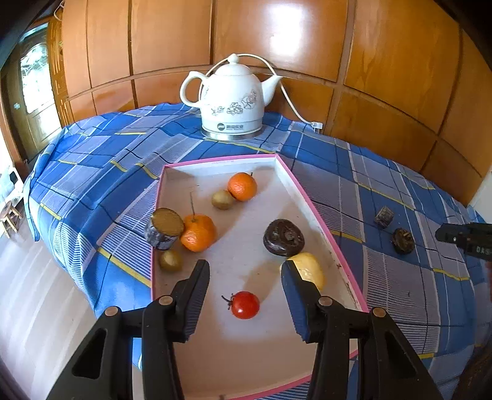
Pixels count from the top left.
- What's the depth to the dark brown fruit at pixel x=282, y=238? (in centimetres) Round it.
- Approximately 20 centimetres
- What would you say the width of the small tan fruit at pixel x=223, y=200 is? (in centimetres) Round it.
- Approximately 3 centimetres
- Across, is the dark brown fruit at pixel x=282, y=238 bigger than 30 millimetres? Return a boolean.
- True
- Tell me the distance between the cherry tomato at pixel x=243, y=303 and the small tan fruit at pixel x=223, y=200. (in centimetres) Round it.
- Approximately 13 centimetres
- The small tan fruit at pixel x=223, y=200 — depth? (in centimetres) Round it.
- Approximately 24 centimetres
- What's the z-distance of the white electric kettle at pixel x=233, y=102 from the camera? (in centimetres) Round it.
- Approximately 34 centimetres
